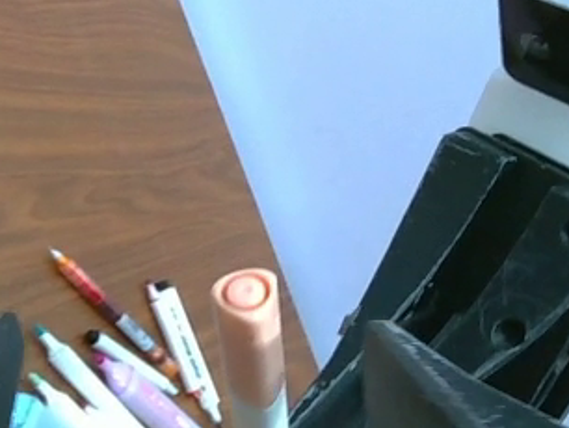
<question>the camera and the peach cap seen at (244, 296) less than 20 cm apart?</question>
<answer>yes</answer>
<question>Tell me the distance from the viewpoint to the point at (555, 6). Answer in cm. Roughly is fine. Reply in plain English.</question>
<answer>Roughly 20 cm.</answer>
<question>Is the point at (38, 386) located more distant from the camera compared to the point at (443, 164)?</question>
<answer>yes</answer>
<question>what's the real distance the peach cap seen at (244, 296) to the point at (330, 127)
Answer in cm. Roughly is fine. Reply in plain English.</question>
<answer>They're about 61 cm apart.</answer>
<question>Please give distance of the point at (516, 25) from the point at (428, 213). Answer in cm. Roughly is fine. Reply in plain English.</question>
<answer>Around 6 cm, point to point.</answer>
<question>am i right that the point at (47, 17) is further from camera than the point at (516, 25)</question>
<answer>yes</answer>
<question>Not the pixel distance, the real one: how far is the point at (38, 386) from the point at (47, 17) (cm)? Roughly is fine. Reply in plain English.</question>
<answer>Around 27 cm, point to point.</answer>
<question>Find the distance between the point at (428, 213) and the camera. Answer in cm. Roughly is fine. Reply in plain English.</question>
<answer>Depth: 22 cm.</answer>
